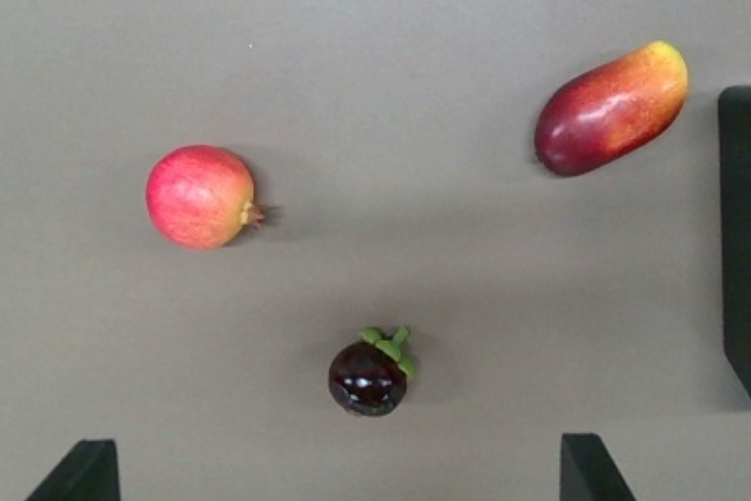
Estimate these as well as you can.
What's the grasp width for the red fruit at (202, 190)? Use a full sentence.
The estimated width of the red fruit at (202, 190) is 7.6 cm.
